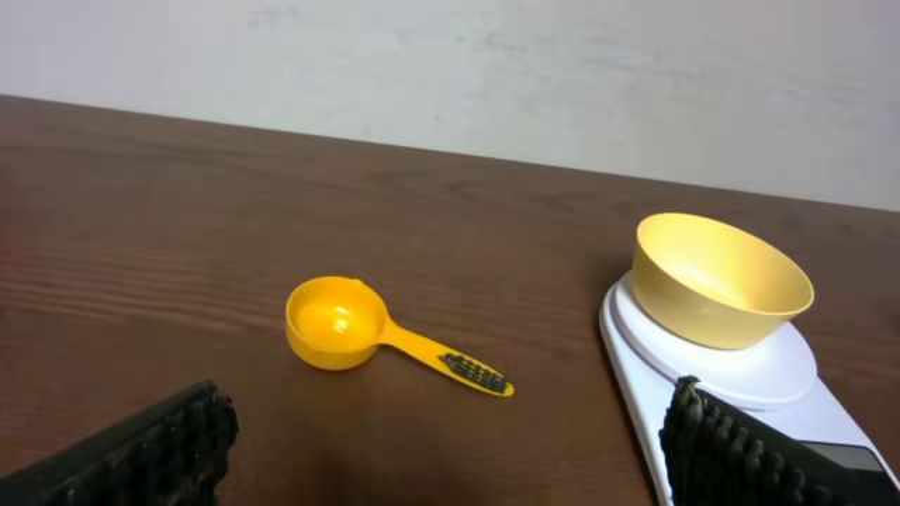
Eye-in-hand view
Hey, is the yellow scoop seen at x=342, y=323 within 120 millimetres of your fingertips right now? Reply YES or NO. NO.
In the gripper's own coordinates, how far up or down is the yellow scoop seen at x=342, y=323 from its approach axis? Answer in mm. Down 107 millimetres.
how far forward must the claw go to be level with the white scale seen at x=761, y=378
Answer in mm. About 156 millimetres.
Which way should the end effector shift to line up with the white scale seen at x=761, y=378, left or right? Right.
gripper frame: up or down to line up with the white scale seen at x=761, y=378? Down.
